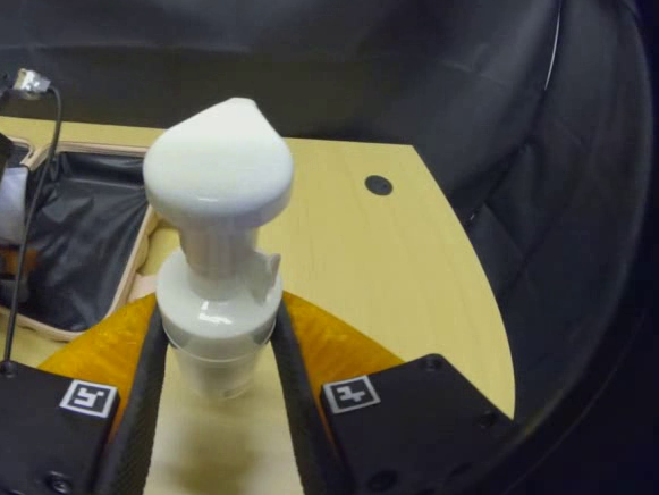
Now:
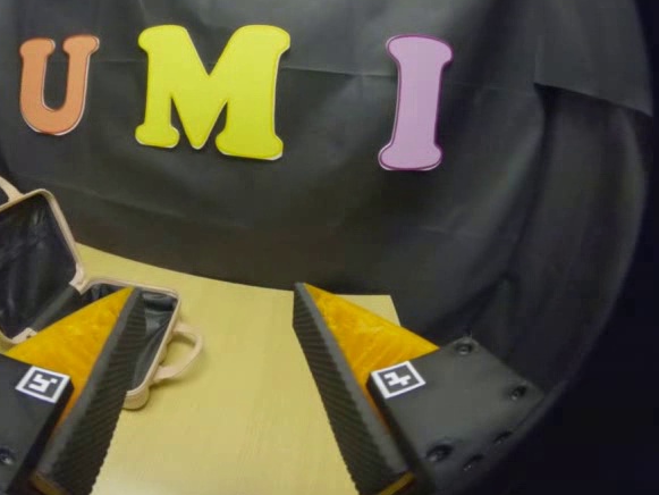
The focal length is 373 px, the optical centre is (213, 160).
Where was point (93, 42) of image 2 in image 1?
out of view
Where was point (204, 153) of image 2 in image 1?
out of view
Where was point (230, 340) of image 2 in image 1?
hidden
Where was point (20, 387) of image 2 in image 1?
on the gripper
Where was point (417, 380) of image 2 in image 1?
on the gripper
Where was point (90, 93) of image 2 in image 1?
out of view
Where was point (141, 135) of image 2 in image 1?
out of view
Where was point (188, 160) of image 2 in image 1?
out of view
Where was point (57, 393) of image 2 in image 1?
on the gripper
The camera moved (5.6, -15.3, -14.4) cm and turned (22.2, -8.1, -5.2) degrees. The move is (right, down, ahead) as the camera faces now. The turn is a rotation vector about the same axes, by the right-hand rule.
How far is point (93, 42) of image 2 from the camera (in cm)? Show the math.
In image 1: out of view, so can't triangulate
Estimated depth ≈ 92.4 cm
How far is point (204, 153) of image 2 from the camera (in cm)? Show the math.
In image 1: out of view, so can't triangulate
Estimated depth ≈ 86.3 cm
